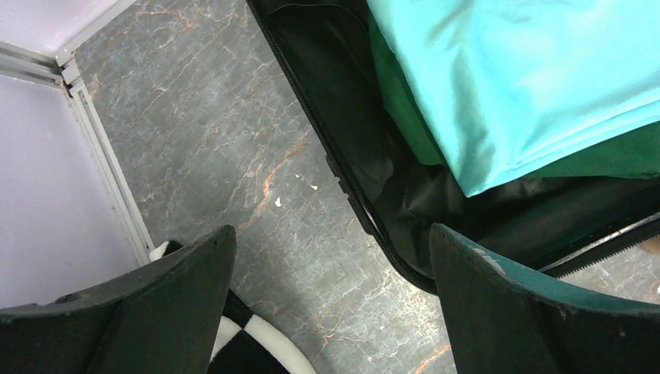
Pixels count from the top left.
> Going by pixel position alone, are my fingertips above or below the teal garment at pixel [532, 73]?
below
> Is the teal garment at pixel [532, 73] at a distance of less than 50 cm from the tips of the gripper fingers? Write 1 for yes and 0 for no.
1
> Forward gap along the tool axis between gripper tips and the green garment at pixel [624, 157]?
81 mm
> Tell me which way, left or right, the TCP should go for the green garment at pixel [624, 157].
right
